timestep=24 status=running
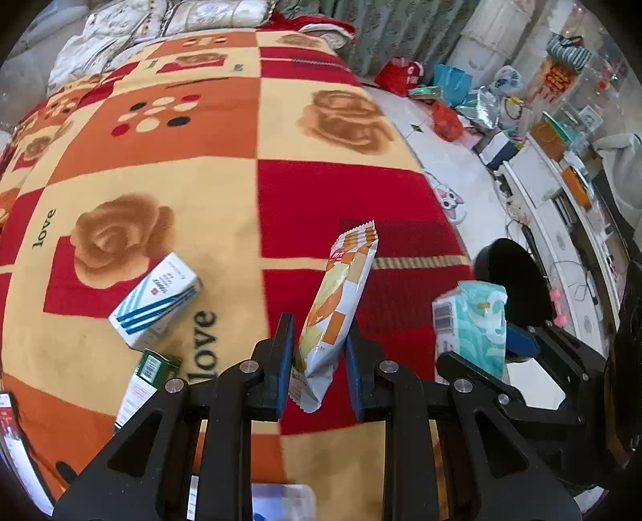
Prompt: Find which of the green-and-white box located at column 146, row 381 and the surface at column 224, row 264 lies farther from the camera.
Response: The surface at column 224, row 264

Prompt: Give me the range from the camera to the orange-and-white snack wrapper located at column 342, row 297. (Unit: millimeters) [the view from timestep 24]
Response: About 104 mm

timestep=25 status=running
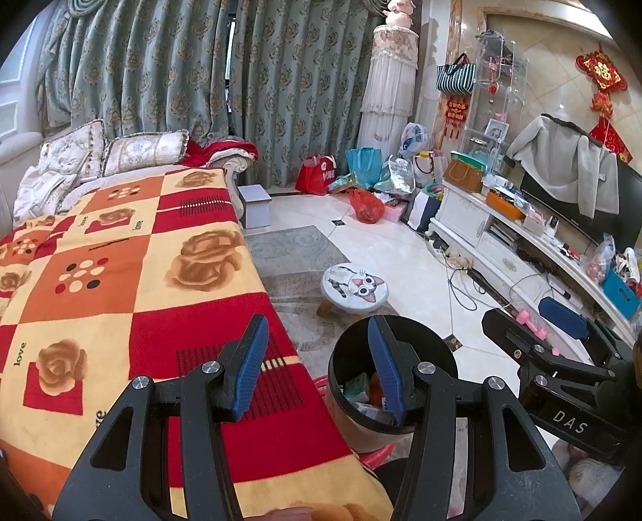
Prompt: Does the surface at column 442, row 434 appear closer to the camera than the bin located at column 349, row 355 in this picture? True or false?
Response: True

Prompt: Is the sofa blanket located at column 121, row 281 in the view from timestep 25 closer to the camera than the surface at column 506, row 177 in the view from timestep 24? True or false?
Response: True

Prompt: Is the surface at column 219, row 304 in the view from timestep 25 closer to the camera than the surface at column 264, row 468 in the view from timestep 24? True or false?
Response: False

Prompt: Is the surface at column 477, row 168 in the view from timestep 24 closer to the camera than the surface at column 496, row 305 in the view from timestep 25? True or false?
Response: False

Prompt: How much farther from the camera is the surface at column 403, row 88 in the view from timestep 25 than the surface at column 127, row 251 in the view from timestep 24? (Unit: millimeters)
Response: 1565 mm

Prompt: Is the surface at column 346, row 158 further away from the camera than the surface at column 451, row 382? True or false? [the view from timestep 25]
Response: True

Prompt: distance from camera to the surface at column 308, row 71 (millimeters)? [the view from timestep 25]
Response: About 1683 mm

